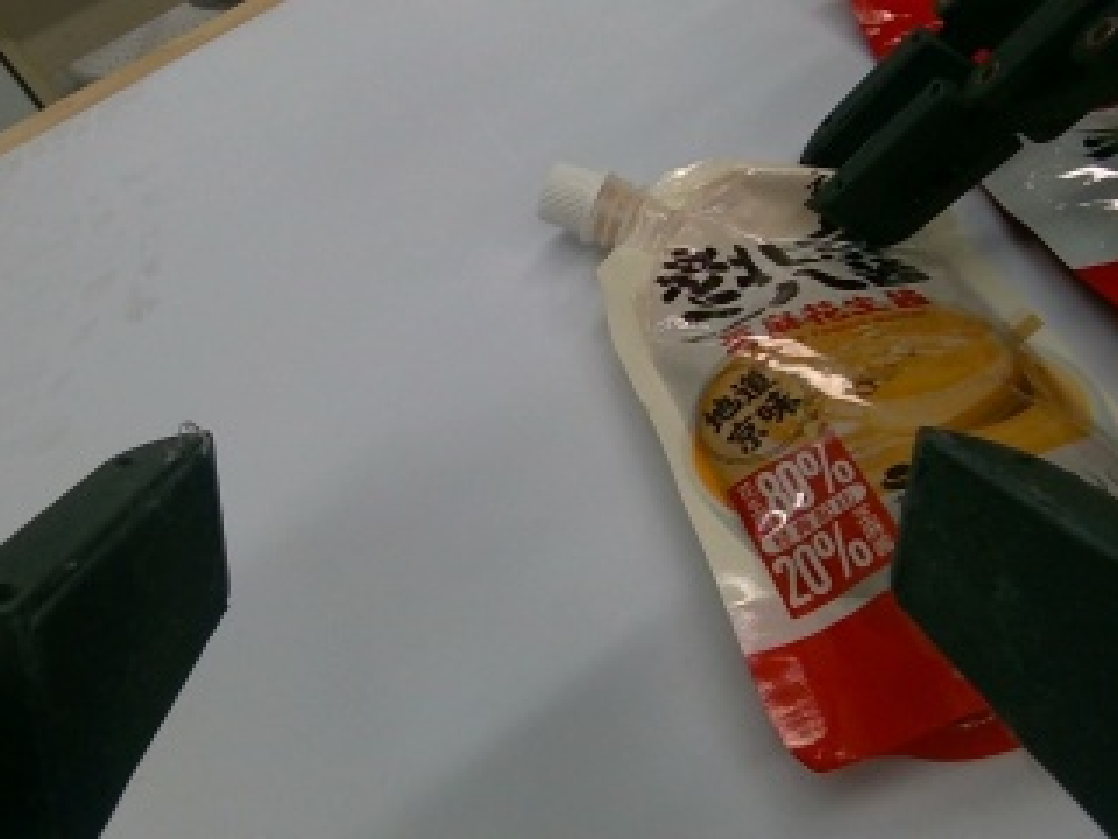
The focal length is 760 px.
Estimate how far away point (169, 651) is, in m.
0.08
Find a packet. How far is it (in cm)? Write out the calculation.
Location: (805, 344)
Endpoints: (687, 500), (1050, 337)
Size in pixels = √((1050 - 687)² + (500 - 337)²) = 398 px
Actual size ≈ 8.7 cm
Depth = focal length · actual size / size in pixels = 760 · 8.7 / 398 = 16.6 cm
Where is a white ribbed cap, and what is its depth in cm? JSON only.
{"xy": [571, 187], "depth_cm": 20.9}
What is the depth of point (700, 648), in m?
0.15
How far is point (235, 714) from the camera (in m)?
0.17
